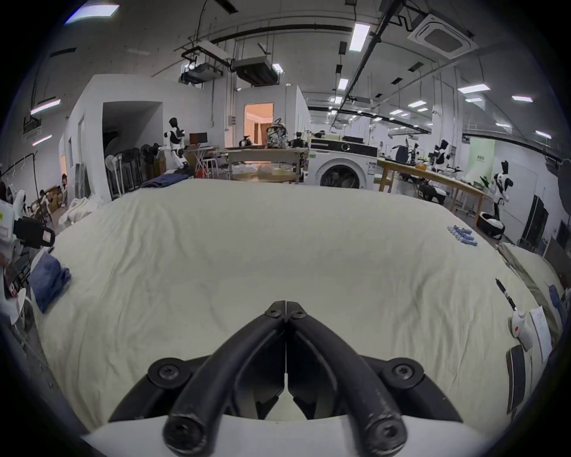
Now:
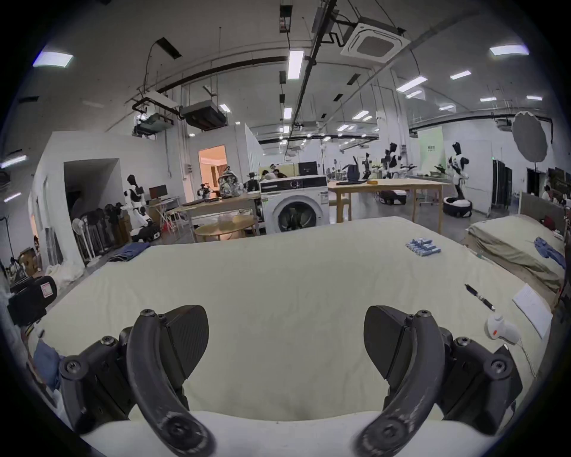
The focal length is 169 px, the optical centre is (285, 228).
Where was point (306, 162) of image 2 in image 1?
[353, 137]
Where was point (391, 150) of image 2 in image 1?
[441, 147]
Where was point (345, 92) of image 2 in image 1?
[405, 77]
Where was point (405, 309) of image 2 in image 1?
[447, 278]
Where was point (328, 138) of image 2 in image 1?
[379, 119]
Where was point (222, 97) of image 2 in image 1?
[276, 57]
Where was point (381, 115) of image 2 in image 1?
[438, 110]
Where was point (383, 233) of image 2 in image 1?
[427, 213]
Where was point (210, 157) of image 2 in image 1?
[255, 113]
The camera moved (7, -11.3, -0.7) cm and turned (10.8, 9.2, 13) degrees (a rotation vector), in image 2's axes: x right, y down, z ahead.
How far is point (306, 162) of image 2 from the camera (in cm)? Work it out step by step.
In image 1: (353, 137)
Lens distortion: too large to triangulate
Estimated depth ≈ 759.1 cm
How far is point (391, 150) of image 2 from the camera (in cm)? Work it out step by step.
In image 1: (441, 147)
Lens distortion: too large to triangulate
Estimated depth ≈ 344.9 cm
